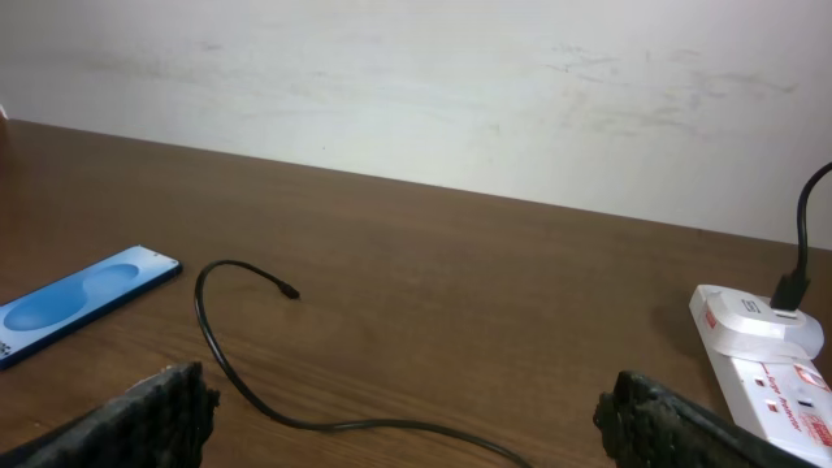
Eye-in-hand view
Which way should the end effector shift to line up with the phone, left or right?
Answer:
Left
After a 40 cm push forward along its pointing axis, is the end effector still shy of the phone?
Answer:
No
